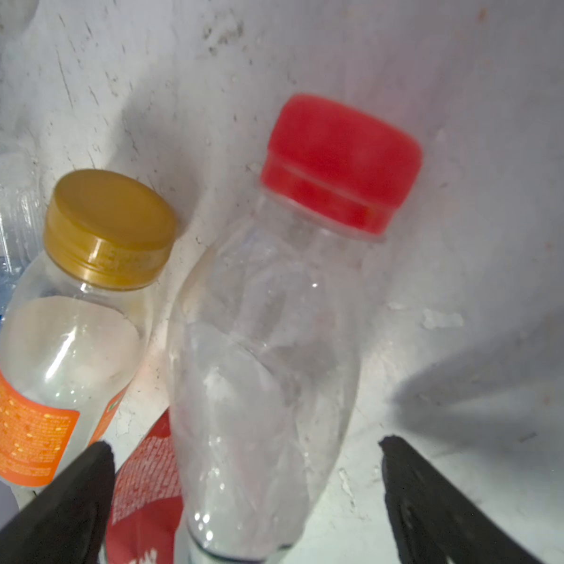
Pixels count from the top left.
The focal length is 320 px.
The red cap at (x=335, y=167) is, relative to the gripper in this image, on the right.
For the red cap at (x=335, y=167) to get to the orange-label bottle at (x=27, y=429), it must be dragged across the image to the left.
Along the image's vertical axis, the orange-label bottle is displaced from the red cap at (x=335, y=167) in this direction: down.
